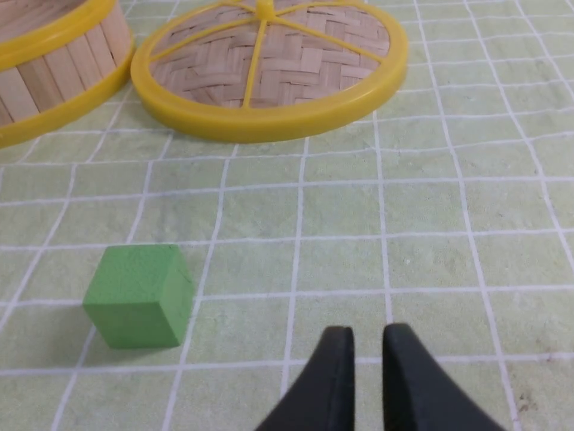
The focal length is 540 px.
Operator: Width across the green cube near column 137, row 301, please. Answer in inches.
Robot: Around 1.9 in
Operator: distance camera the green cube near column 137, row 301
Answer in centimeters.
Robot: Around 21.2 cm
